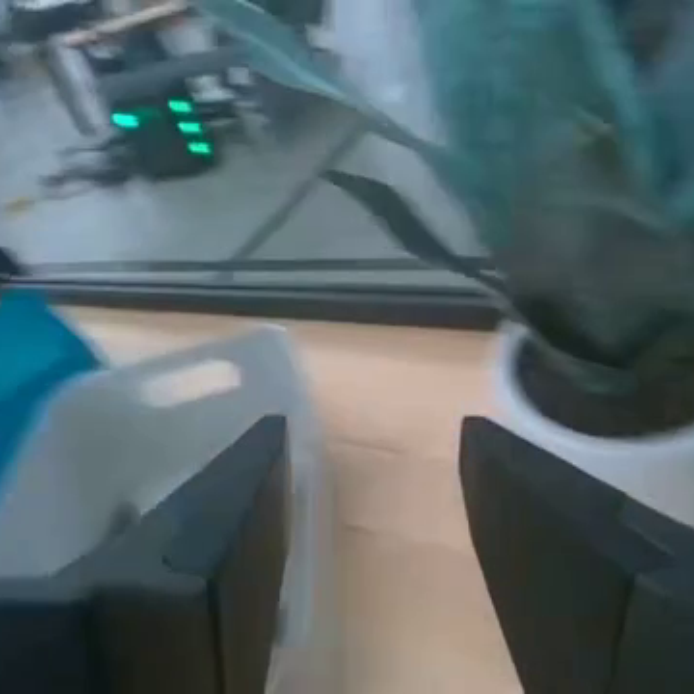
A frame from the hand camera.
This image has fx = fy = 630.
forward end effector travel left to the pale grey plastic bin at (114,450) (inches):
8
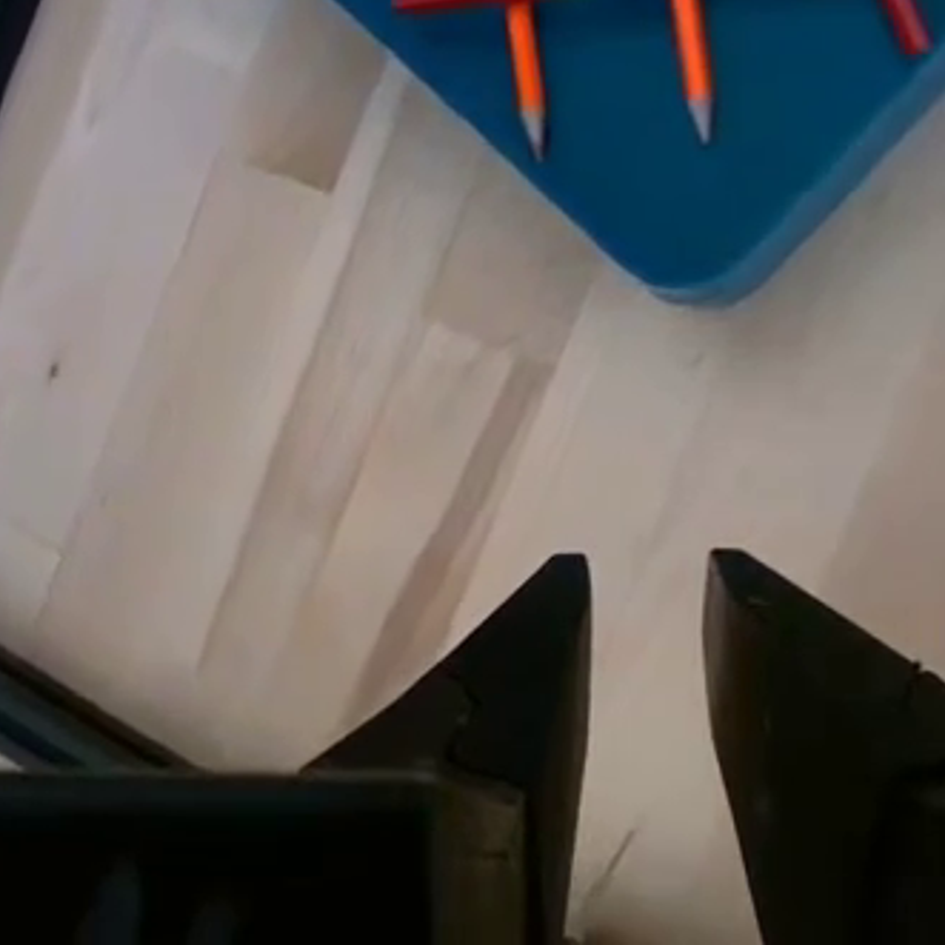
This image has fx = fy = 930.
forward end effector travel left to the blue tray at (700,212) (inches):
7
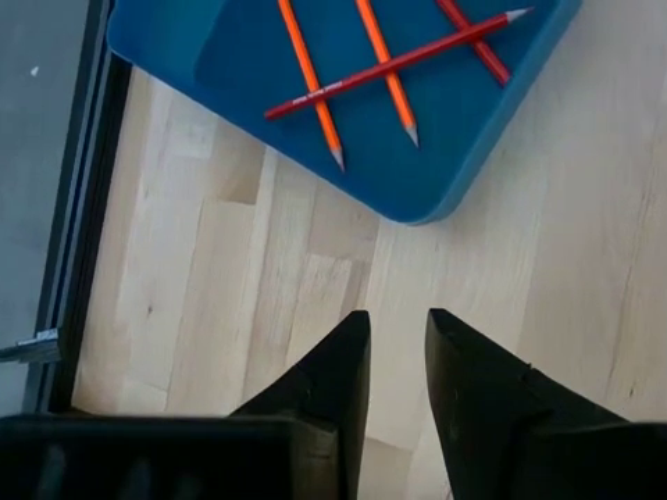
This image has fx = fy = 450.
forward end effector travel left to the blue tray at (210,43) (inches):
11
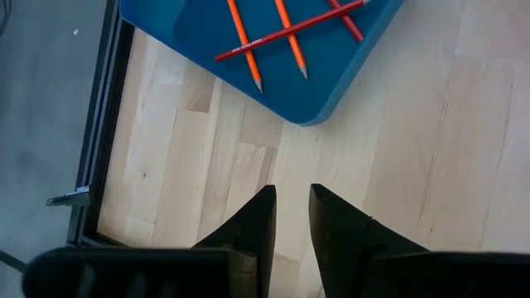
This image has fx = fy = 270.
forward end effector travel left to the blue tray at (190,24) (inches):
11
